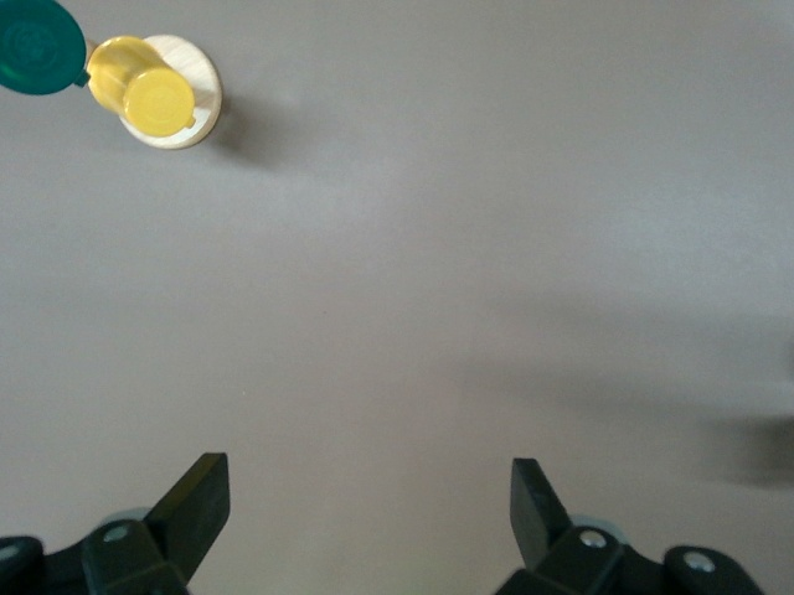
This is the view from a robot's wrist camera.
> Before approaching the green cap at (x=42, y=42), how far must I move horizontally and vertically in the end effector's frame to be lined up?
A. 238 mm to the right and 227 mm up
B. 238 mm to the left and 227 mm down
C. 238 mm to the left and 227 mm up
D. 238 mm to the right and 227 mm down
C. 238 mm to the left and 227 mm up
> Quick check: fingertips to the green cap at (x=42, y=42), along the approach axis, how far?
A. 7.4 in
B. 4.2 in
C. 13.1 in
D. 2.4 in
A. 7.4 in
